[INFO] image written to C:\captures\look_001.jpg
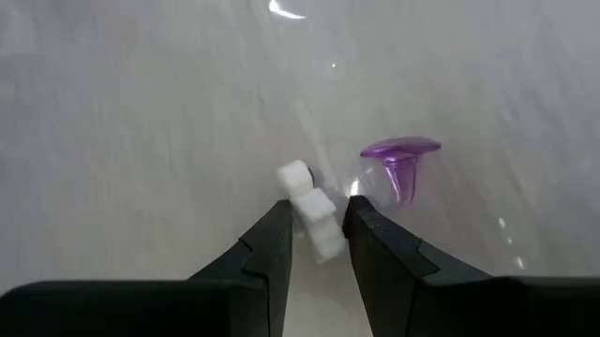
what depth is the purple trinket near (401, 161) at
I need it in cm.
8.9 centimetres

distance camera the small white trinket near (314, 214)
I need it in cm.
9.6 centimetres

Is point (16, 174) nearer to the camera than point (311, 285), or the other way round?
Point (311, 285)

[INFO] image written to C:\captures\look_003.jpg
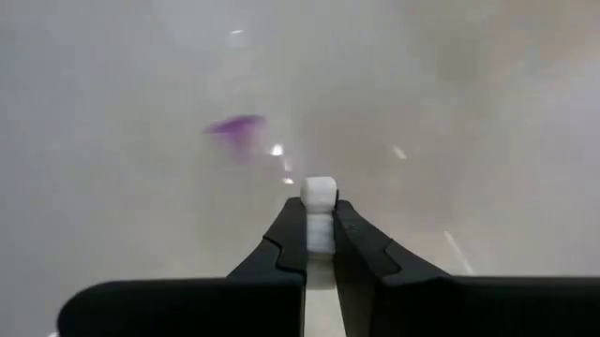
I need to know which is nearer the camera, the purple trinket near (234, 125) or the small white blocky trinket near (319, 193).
The small white blocky trinket

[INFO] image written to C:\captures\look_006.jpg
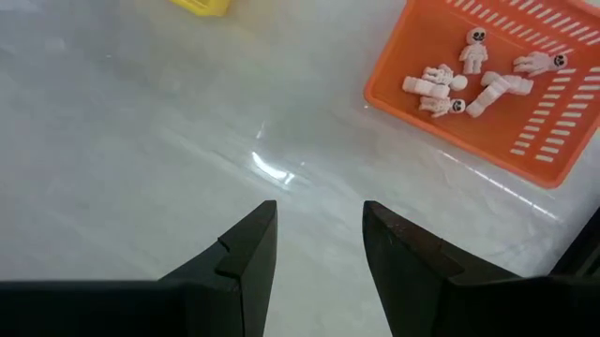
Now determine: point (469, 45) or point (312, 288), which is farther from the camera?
Point (312, 288)

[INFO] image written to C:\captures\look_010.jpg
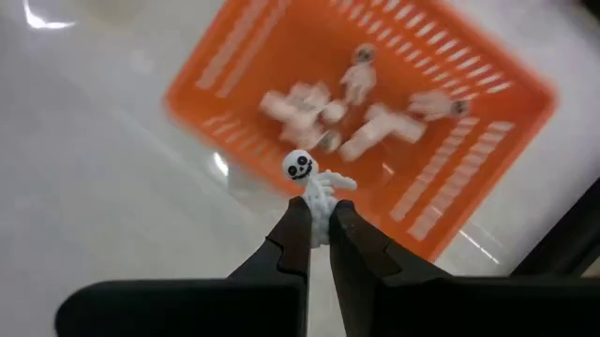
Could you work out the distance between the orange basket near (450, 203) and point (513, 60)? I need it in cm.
7.3 centimetres

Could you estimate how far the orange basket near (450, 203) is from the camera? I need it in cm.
15.9 centimetres

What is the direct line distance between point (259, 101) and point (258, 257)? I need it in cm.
14.0 centimetres

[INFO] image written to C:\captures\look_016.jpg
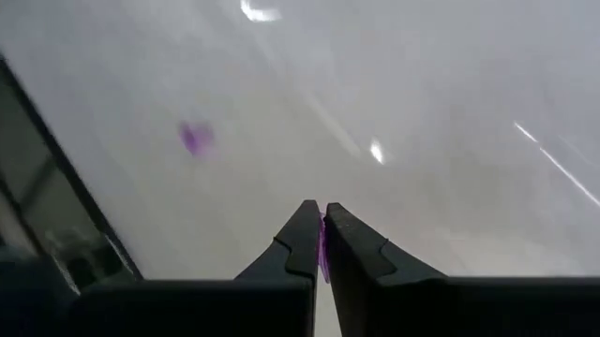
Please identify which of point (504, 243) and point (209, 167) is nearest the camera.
Point (504, 243)

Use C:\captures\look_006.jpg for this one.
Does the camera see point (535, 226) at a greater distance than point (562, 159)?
Yes

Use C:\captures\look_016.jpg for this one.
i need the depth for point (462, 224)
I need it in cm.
16.5 centimetres

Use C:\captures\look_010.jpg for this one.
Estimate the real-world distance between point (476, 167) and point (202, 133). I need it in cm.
14.0 centimetres

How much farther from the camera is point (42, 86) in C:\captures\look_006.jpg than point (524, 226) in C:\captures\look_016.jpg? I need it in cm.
12.4 centimetres

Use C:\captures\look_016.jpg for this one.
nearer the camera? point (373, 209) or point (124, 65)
Point (373, 209)

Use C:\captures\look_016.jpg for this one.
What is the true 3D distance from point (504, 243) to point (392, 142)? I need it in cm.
7.9 centimetres

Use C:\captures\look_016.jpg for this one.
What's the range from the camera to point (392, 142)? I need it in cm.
17.5 centimetres

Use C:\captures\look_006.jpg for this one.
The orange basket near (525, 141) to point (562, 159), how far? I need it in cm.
3.8 centimetres

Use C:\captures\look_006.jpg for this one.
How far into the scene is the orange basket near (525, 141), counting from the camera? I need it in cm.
24.5 centimetres

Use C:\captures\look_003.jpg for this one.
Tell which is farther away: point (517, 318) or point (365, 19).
Point (365, 19)

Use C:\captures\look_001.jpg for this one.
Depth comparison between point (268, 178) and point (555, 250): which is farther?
Point (268, 178)

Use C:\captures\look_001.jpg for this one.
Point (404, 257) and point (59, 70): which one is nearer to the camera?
Point (404, 257)

